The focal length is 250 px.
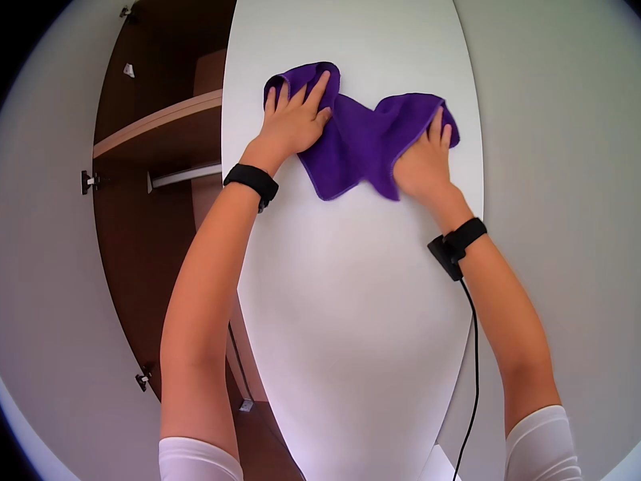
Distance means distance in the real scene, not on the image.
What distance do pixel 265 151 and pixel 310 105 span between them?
123 mm

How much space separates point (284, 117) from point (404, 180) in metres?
0.19

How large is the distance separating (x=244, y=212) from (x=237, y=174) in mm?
49

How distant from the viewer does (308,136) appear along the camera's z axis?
0.31m

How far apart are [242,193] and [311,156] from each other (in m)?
0.16

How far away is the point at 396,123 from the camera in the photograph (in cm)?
31.8

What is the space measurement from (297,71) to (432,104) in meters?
0.22

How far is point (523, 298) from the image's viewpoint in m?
0.21

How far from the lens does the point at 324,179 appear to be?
36.5 cm

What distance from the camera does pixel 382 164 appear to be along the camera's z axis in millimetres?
337

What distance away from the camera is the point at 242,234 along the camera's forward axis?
243 millimetres

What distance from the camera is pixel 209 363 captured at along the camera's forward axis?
18.6 cm

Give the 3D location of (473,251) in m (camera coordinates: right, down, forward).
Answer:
(0.182, 0.011, 0.253)

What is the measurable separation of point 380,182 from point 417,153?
0.227ft

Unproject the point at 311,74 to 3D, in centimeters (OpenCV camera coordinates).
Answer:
(-2.1, -26.2, 32.6)

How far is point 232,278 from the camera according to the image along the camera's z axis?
23.0 centimetres

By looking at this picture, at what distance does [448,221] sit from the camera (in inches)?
10.86

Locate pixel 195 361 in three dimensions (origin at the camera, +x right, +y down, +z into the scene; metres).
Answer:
(-0.111, 0.100, 0.174)
